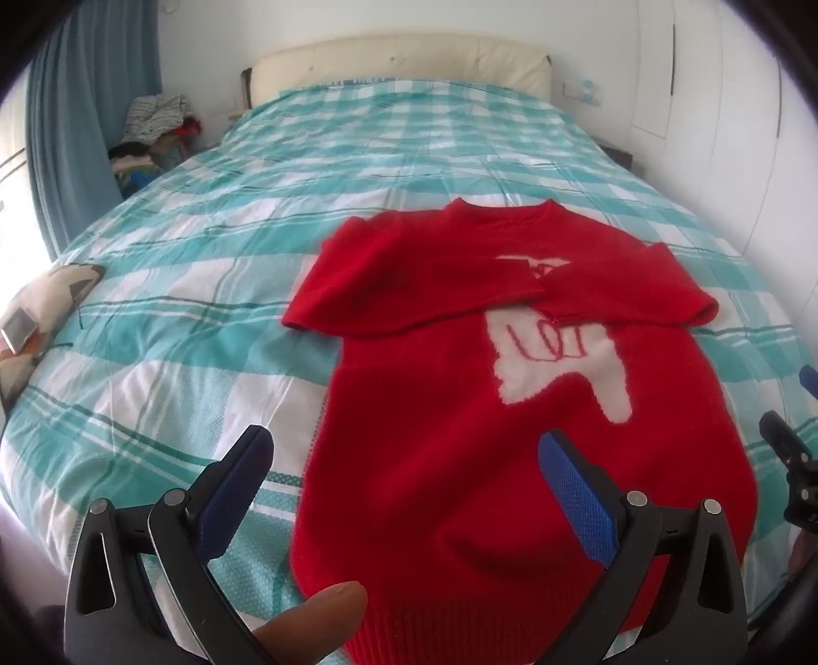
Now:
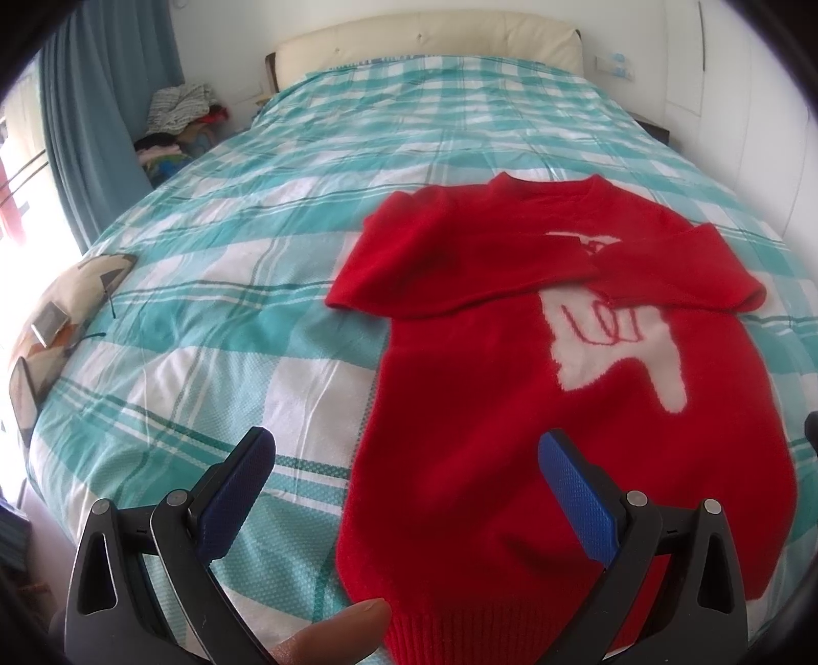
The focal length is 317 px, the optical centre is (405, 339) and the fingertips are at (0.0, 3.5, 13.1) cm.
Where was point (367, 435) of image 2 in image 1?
[318, 445]
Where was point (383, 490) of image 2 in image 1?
[333, 497]
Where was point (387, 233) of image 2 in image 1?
[342, 256]
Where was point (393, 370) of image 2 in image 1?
[344, 385]
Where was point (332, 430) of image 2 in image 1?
[287, 441]
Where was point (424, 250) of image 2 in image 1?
[375, 274]
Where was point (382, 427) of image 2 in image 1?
[333, 439]
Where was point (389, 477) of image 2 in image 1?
[339, 484]
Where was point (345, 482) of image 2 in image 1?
[299, 490]
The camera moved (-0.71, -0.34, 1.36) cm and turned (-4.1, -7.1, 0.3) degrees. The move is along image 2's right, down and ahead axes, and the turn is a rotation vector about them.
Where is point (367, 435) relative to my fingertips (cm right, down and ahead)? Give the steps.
Match in image 1: (318, 445)
Lens distortion: too large to triangulate
Estimated depth ≈ 16.6 cm
Right of the camera ≈ -2.1 cm
Down from the camera ≈ 5.2 cm
Offset = (right, down, depth) - fingertips = (-2.1, 5.2, 16.6) - (0.0, 3.5, 13.1) = (-2.1, 1.7, 3.5) cm
Is that point where the fingertips would close? no
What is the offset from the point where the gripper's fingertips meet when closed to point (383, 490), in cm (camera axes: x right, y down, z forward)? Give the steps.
Match in image 1: (333, 497)
Lens distortion: too large to triangulate
Estimated depth ≈ 14.7 cm
Right of the camera ≈ -1.1 cm
Down from the camera ≈ 7.6 cm
Offset = (right, down, depth) - fingertips = (-1.1, 7.6, 14.7) - (0.0, 3.5, 13.1) = (-1.1, 4.1, 1.6) cm
Is that point where the fingertips would close? no
